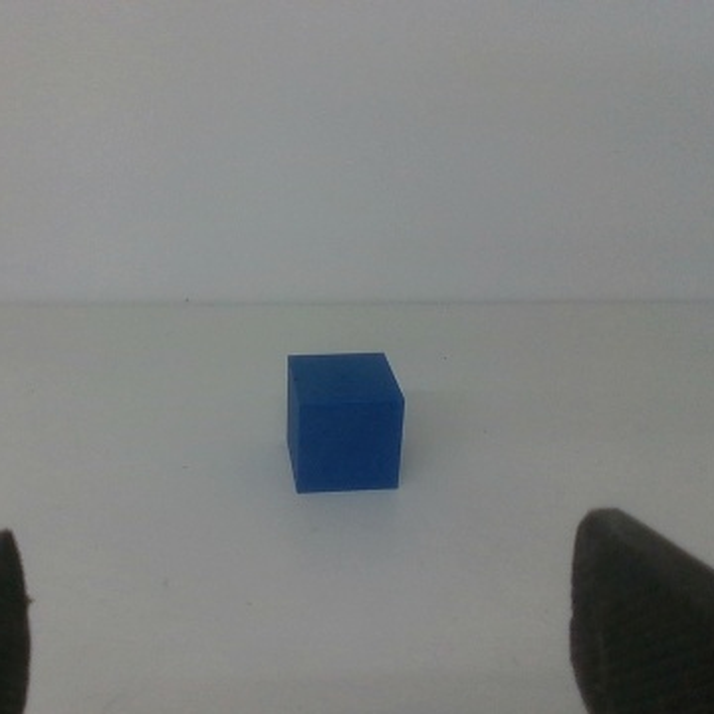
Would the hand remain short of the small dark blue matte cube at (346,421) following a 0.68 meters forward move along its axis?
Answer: no
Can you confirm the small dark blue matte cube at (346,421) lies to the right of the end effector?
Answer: yes
